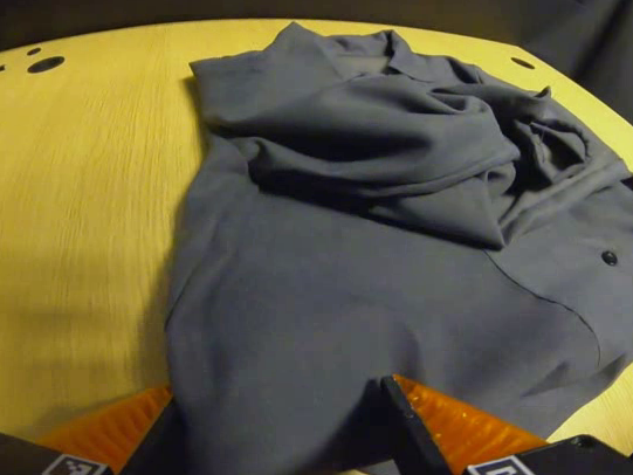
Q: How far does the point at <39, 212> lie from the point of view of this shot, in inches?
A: ~8.2 in
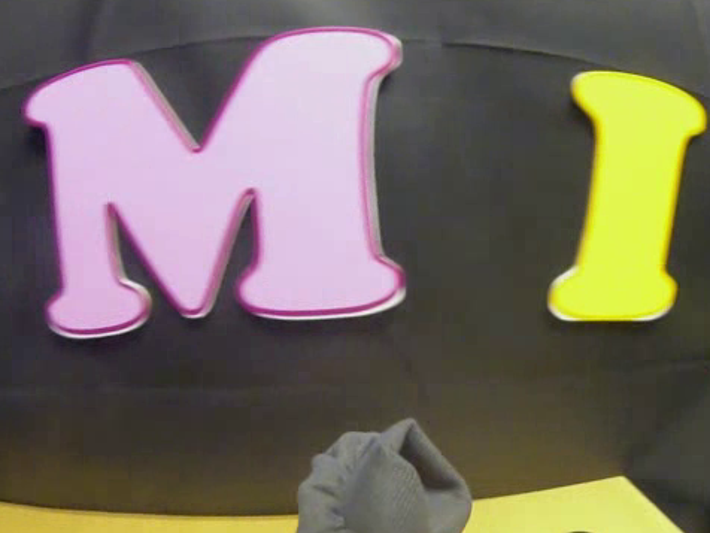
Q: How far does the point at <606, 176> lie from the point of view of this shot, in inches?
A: ~16.5 in
